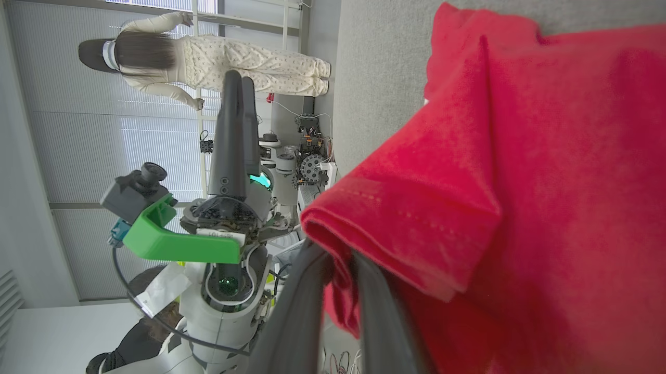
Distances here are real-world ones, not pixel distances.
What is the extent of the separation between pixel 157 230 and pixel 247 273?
8.2 cm

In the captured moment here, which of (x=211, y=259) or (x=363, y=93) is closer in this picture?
(x=211, y=259)

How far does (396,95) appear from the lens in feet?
0.746

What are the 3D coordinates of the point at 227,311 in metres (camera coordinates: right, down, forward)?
(-0.098, 0.118, 0.235)

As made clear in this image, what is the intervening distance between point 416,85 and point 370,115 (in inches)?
3.45

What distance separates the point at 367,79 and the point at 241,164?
0.180 meters

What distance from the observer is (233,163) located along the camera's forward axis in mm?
188

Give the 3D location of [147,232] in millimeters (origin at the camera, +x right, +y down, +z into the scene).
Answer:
(-136, 35, 184)

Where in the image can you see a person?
(223, 63)

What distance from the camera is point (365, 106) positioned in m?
0.295

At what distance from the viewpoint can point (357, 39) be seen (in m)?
0.311

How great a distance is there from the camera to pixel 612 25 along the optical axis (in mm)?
81

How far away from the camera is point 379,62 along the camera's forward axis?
0.255 m

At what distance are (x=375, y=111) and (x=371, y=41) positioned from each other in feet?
0.252

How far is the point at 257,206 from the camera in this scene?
0.220 meters

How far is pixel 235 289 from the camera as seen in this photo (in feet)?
0.743
